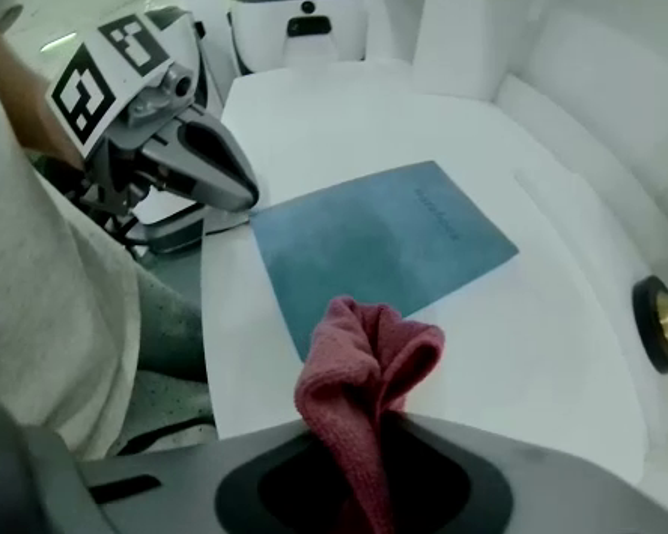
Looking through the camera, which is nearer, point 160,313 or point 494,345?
point 494,345

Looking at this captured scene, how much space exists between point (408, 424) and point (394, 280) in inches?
4.47

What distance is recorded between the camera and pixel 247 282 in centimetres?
18.8

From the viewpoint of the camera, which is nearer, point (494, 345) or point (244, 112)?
point (494, 345)

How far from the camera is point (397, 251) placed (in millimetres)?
187

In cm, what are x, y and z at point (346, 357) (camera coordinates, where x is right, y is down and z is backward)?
(0.5, 3.8, -9.0)

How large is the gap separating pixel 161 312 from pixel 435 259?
0.360 metres

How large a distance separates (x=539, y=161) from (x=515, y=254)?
266 millimetres

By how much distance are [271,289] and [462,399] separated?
0.169 meters

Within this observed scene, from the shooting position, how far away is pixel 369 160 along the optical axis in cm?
26.7

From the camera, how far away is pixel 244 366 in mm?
153

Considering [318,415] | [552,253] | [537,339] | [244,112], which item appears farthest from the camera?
[244,112]

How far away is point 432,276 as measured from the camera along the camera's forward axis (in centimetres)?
17.4

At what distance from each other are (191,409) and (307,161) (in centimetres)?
34.5

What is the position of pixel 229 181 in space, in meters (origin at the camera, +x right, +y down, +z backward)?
(-0.092, -0.076, -0.193)

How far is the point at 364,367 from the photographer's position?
8.8cm

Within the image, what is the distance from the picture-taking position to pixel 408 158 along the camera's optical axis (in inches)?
10.55

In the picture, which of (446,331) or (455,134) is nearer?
(446,331)

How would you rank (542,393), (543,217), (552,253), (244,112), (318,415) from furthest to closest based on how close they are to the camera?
(244,112)
(543,217)
(552,253)
(542,393)
(318,415)

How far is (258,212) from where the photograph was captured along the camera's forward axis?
225mm

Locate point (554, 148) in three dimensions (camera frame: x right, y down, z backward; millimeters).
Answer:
(412, -257, -305)

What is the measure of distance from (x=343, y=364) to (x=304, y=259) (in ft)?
0.382

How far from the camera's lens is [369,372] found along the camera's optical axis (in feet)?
0.293
